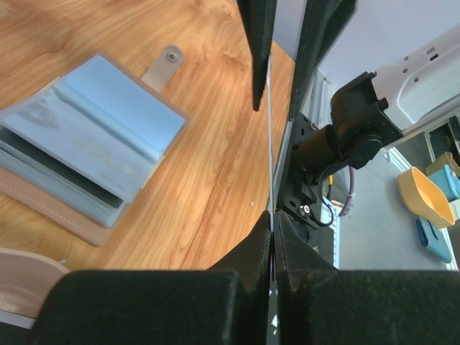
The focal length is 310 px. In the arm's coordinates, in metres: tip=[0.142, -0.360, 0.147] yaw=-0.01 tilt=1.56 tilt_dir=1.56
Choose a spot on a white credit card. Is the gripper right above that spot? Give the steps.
White credit card: pixel (43, 120)
Going straight down, the gripper lands at: (152, 288)
Error right in the image ≈ -0.113 m
Error up in the image ≈ 0.078 m
Image right, in the arm's axes = (cos(yaw), sin(yaw)) = (cos(-0.01), sin(-0.01)) = (1.000, -0.010)
Image up, in the arm's axes = (-sin(yaw), cos(yaw)) = (0.010, 1.000)
Move = error right * image right + error up * image up = -0.113 * (1.000, -0.010) + 0.078 * (0.010, 1.000) = (-0.112, 0.079) m
Goal = tip + move = (0.142, -0.360) + (-0.112, 0.079) = (0.030, -0.281) m
Length of the move = sqrt((-0.112)^2 + 0.079^2) = 0.137 m
Lined up (within 0.02 m)? 0.137 >= 0.02, so no
